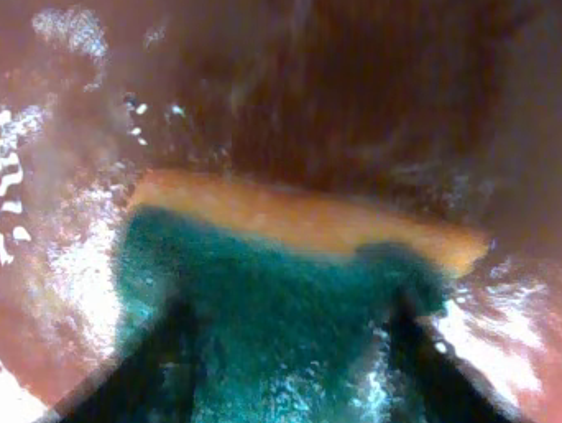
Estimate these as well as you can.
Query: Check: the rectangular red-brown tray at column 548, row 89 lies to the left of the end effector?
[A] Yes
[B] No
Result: B
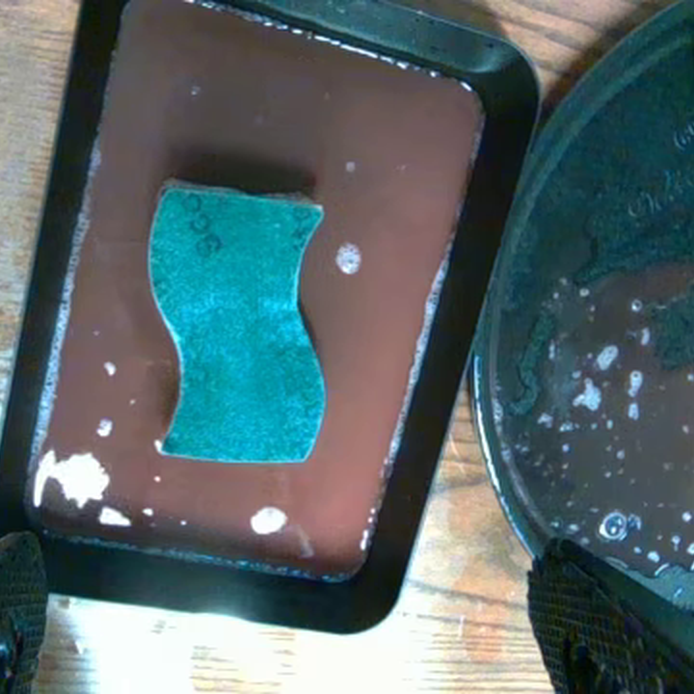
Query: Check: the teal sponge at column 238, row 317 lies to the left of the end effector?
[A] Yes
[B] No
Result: A
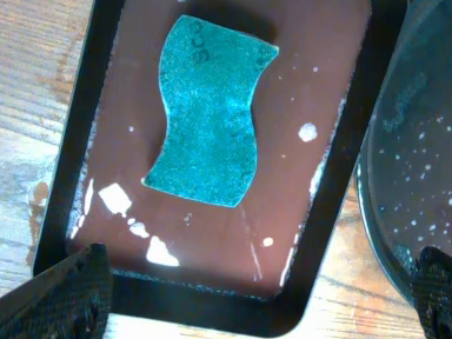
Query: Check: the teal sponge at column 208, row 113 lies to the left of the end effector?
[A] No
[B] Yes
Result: B
